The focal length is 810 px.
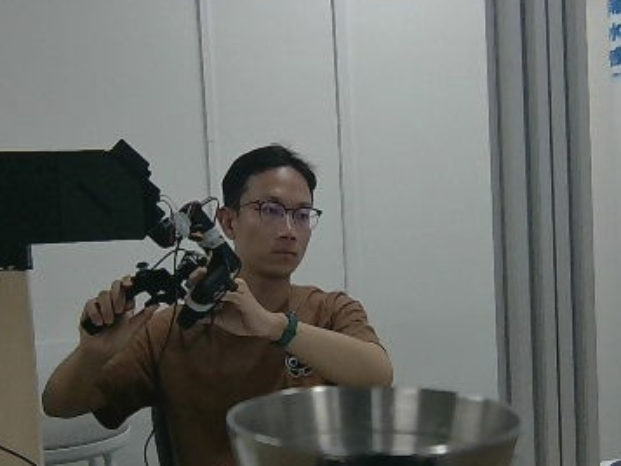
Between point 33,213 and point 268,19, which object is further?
point 268,19

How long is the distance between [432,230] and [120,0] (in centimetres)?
116.7

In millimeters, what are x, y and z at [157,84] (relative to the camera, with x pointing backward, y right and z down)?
(-2390, -446, -432)

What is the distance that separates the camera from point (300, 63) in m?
2.505

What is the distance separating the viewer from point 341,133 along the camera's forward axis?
8.302 feet

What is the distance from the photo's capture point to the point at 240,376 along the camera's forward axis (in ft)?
5.014

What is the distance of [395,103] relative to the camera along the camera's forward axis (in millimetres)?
2573

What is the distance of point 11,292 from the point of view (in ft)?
3.382

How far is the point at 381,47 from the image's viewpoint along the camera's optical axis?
2563 millimetres

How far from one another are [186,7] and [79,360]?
1.382m

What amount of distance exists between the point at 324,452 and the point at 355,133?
243.1 cm

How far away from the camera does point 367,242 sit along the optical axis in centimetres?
254.0

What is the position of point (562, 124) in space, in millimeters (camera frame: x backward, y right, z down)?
(-552, 170, -73)

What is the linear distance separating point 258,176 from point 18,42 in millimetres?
1075

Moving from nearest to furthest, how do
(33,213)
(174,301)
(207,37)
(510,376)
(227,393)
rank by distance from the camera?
(510,376), (33,213), (174,301), (227,393), (207,37)

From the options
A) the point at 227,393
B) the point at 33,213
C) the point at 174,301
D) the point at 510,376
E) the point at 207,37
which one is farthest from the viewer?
the point at 207,37

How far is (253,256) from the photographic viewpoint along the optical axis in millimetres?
1571

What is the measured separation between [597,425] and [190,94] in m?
2.022

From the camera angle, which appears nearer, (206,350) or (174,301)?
(174,301)

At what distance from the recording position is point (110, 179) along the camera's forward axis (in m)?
1.062

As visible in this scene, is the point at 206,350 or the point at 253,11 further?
the point at 253,11

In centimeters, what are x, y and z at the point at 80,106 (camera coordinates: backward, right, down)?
(-232.2, -65.0, -35.6)

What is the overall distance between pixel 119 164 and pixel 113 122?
1344 mm
